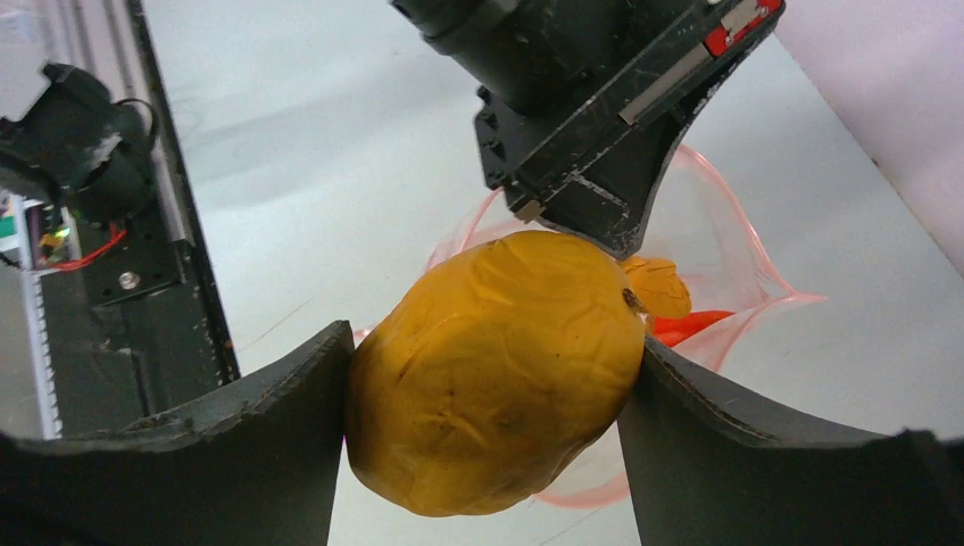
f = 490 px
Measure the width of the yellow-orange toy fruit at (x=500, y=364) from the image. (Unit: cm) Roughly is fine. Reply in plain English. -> The yellow-orange toy fruit at (x=500, y=364) is roughly 5 cm across.
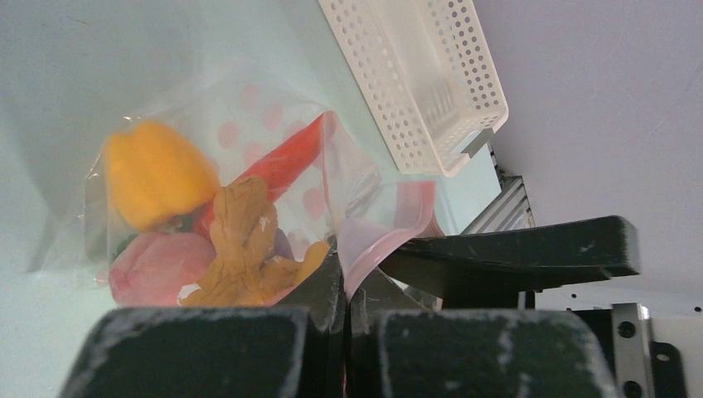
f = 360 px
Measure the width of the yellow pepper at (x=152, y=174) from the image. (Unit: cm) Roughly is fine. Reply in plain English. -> The yellow pepper at (x=152, y=174) is roughly 8 cm across.
